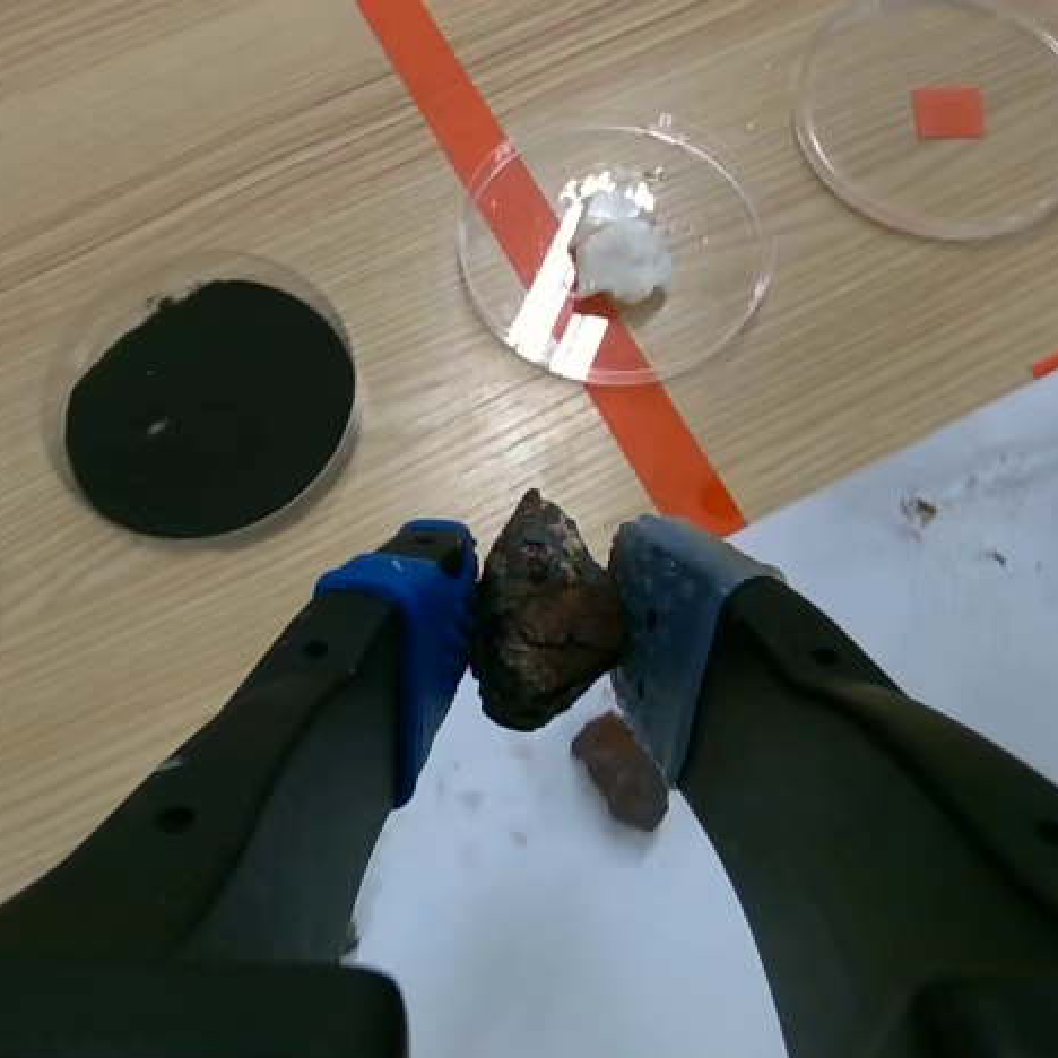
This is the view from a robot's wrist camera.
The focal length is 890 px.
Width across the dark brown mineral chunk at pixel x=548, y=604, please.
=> 2.7 cm
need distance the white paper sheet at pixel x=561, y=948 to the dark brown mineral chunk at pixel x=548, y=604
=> 11.1 cm
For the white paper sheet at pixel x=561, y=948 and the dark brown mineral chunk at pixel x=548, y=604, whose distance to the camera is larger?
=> The white paper sheet
